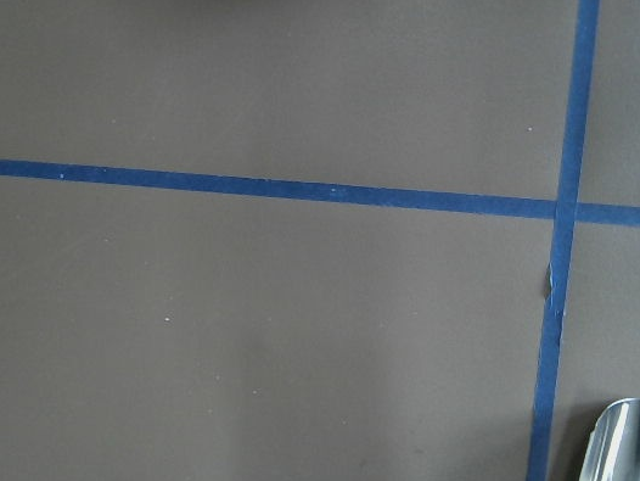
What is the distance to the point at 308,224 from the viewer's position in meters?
0.317

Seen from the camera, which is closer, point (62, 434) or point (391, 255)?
point (391, 255)

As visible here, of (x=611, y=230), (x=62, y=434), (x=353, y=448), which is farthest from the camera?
(x=62, y=434)

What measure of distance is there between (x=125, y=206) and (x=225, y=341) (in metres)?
0.099

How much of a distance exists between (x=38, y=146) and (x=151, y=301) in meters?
0.117

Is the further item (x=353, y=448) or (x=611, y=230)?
(x=353, y=448)

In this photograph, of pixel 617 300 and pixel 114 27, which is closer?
pixel 617 300

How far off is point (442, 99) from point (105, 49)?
0.197m

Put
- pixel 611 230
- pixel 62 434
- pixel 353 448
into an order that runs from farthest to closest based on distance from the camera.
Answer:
1. pixel 62 434
2. pixel 353 448
3. pixel 611 230

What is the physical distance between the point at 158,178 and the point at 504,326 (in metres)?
0.212

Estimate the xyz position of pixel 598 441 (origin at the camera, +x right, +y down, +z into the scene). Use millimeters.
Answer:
(144, 104, 291)

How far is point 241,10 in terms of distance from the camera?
320mm

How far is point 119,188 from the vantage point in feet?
1.089

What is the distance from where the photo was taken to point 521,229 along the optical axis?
0.990 feet

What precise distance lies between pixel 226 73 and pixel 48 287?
0.168 metres

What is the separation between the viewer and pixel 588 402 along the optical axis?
0.981ft

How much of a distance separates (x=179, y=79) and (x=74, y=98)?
0.066m

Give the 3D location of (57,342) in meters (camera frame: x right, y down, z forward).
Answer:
(-0.160, 0.062, 0.340)

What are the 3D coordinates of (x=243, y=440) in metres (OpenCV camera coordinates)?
(-0.044, 0.116, 0.325)

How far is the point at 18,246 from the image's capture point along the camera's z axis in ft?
1.120

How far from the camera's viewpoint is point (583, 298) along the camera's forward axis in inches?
11.74

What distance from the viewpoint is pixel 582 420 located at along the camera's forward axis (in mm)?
300

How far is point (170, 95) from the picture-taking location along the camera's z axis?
0.326m
